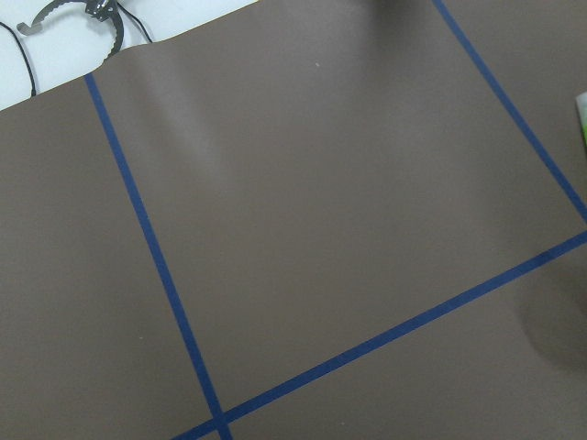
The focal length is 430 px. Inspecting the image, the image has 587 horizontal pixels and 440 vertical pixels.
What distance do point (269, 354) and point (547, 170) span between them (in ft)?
1.10

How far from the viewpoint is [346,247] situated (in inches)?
16.58

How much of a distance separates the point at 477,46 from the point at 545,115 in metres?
0.11

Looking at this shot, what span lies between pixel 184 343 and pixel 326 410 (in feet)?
0.48

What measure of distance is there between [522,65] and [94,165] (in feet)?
1.57

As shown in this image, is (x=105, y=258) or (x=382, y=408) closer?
(x=382, y=408)

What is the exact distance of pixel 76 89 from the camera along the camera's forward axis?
48.0 cm

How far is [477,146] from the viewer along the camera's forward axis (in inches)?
17.47

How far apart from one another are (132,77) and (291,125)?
19.0 cm

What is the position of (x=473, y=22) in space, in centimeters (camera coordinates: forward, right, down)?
(48.3, 20.5, -22.7)

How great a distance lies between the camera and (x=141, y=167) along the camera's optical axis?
0.45 meters

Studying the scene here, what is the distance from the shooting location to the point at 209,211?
1.433 ft

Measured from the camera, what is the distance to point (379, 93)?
0.46 meters

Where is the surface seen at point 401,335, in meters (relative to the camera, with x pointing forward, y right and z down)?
(0.398, 0.101, 0.107)

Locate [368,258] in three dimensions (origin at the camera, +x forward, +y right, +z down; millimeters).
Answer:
(417, 73, 36)

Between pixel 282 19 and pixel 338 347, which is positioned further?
pixel 282 19

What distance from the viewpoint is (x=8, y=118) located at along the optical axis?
473 mm

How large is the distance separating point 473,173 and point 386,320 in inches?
6.91

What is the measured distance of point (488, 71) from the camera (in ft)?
1.53

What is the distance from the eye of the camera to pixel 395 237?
0.42 meters
